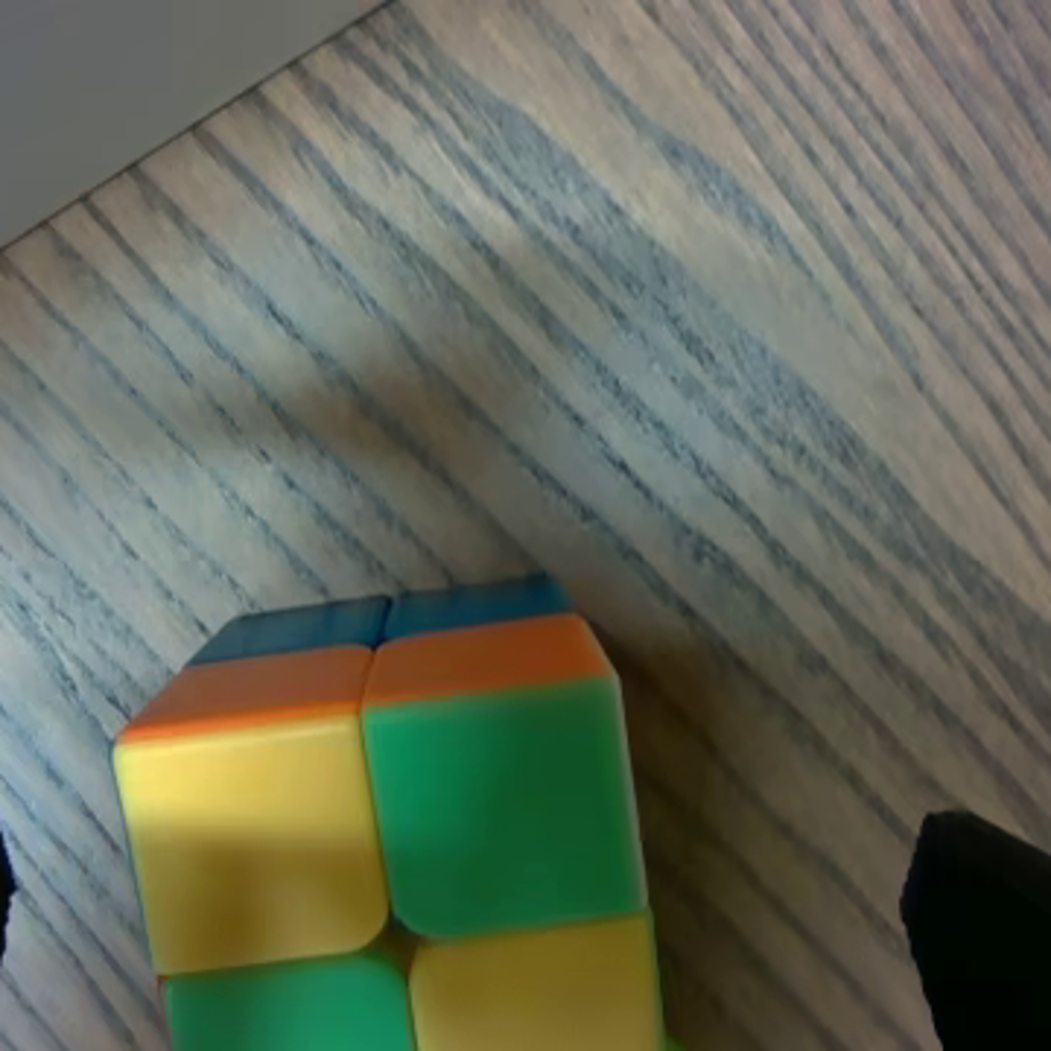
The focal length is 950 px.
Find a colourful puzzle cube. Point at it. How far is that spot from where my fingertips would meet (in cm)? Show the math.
Where the fingertips would meet: at (442, 869), depth ≈ 9.5 cm
Colourful puzzle cube: at (372, 760), depth ≈ 8.9 cm
Forward = object depth - fingertip depth = 8.9 - 9.5 = -0.6 cm
Right of the fingertips ≈ -0.7 cm
Down from the fingertips ≈ -1.2 cm
Straight-line distance = sqrt(forward^2 + right^2 + down^2) = sqrt((-0.6)^2 + (-0.7)^2 + (-1.2)^2) = 1.5 cm
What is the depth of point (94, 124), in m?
0.130
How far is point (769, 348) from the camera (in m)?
0.133
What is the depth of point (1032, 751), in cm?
14.1
